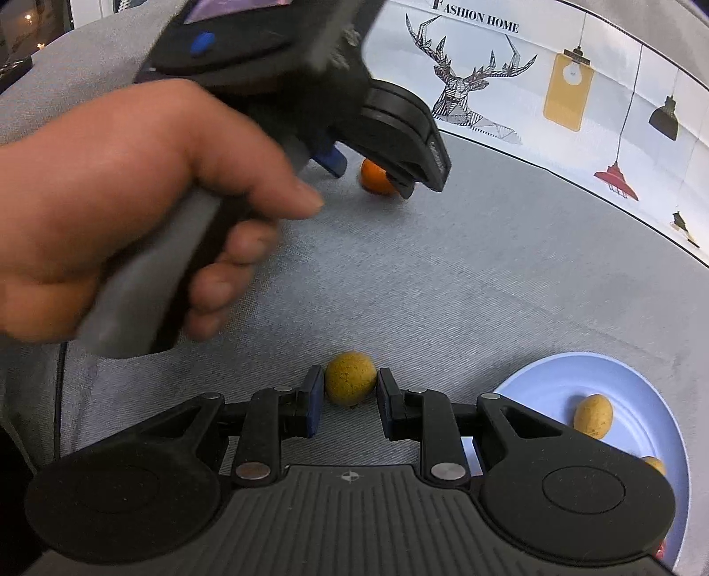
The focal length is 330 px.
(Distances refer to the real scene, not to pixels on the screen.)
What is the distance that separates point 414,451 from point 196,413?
115 millimetres

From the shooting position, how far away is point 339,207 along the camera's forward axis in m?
0.256

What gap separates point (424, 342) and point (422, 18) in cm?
45.2

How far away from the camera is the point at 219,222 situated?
10.7cm

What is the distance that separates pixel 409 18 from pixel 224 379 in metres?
0.498

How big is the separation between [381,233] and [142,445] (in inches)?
8.40

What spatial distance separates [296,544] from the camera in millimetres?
38

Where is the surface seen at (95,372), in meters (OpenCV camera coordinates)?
(-0.166, 0.049, 0.163)

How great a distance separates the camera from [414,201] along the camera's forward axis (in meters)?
0.266

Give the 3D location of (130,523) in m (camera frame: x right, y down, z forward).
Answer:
(-0.037, 0.037, 0.036)

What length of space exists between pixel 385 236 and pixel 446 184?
9.7cm

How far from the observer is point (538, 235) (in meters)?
0.255

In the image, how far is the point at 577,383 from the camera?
164 millimetres

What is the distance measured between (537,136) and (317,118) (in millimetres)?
390

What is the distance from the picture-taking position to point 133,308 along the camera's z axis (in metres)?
0.090

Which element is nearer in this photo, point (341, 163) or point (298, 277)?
point (298, 277)

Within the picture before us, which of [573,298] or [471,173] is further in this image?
[471,173]

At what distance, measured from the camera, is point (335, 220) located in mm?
247

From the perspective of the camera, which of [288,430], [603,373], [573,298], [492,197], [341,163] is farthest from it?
[492,197]

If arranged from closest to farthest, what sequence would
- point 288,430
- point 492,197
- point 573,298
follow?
1. point 288,430
2. point 573,298
3. point 492,197

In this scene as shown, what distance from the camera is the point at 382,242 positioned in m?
0.237

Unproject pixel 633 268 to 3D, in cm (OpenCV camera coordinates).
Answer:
(28.2, -2.8, 24.1)
